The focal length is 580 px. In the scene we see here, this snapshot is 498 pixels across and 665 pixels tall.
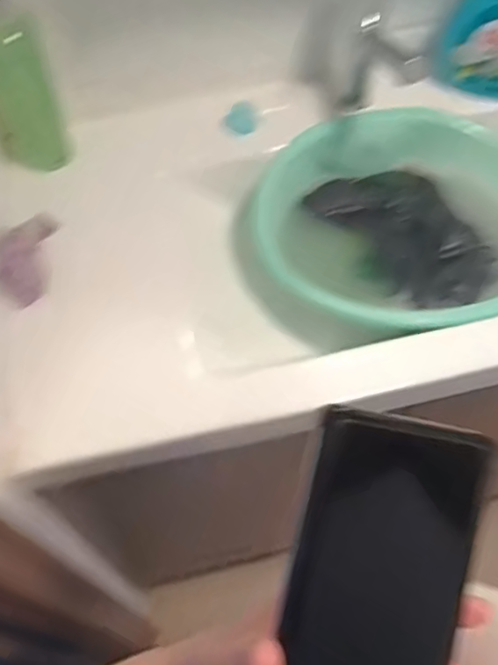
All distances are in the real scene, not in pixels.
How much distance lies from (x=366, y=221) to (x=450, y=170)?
5.15 inches

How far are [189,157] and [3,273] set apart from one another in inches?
12.83

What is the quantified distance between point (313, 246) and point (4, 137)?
1.502 ft

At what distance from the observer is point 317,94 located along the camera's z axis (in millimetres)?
881

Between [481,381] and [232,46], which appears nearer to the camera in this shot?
[481,381]

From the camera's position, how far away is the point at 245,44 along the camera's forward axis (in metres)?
0.789

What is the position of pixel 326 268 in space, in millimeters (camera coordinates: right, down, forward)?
(115, -100, 878)

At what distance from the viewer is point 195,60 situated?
2.554 ft

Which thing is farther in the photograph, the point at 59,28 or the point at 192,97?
the point at 192,97

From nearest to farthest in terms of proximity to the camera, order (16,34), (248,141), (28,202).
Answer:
1. (16,34)
2. (28,202)
3. (248,141)

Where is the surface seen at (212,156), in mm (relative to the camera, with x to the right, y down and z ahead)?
(-55, -260, 830)

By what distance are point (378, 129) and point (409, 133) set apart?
43 mm

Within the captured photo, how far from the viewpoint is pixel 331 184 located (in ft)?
2.752

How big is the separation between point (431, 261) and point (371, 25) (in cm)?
32.2

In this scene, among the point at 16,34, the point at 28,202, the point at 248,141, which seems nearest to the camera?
the point at 16,34

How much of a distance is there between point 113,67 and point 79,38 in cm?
6.1

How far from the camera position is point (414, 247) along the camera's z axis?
0.832 m

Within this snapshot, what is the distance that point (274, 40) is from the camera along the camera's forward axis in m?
0.797

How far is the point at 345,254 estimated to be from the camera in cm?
86.9

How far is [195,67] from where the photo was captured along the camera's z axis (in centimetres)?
78.5

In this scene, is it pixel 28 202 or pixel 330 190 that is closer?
pixel 28 202

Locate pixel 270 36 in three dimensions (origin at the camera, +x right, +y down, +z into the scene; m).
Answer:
(0.030, -0.422, 0.792)

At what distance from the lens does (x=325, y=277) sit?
880mm
